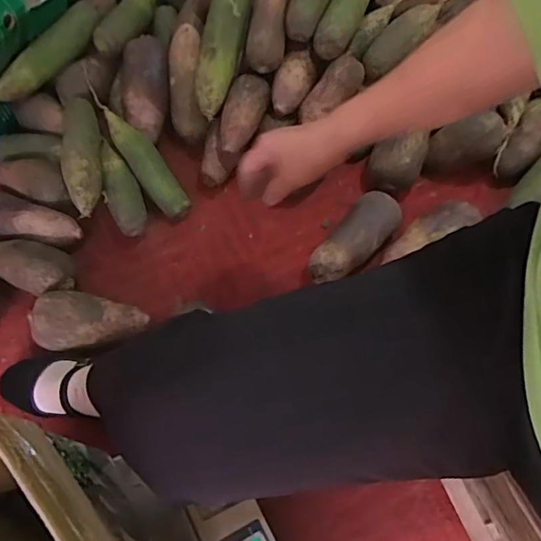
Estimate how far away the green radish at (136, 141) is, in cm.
79.8
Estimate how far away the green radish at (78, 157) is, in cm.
77.3
